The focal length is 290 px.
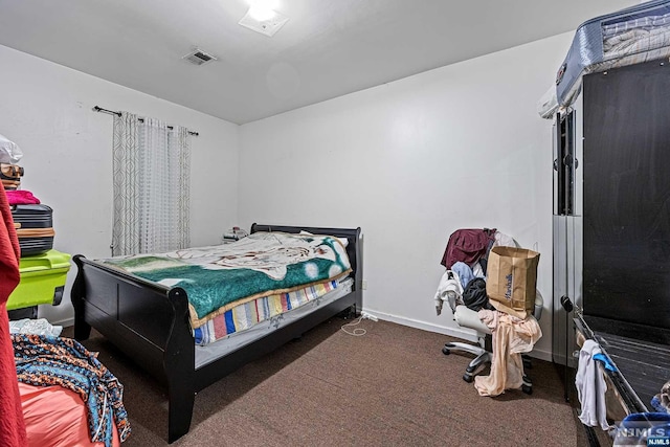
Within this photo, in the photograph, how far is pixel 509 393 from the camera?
6.40 ft

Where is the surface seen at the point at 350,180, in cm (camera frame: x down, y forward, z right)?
(-52, 348, 18)

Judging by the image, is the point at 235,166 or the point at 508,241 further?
the point at 235,166

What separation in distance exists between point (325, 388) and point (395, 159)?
230 centimetres

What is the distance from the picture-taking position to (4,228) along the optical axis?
0.51 metres

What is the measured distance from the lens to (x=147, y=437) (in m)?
1.54

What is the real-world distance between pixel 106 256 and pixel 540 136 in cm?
447

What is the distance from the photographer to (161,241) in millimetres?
3605

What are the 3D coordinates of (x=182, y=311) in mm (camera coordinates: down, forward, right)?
(464, 1523, -804)

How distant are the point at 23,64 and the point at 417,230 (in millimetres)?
4025

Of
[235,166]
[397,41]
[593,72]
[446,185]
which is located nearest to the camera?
[593,72]

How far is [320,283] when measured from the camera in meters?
2.69

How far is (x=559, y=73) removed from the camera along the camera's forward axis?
178 cm

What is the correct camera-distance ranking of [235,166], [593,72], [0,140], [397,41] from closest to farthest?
[593,72] < [0,140] < [397,41] < [235,166]

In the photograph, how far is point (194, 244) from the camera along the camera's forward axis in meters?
4.08

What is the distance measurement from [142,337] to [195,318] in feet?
1.45

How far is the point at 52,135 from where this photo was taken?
111 inches

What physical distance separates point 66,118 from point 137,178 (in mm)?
808

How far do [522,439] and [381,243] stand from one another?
201 centimetres

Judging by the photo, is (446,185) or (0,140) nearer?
(0,140)

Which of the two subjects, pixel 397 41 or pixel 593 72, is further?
pixel 397 41

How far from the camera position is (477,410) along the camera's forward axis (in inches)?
69.9

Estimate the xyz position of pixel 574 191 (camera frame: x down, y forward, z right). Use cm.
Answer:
(-19, 167, 138)
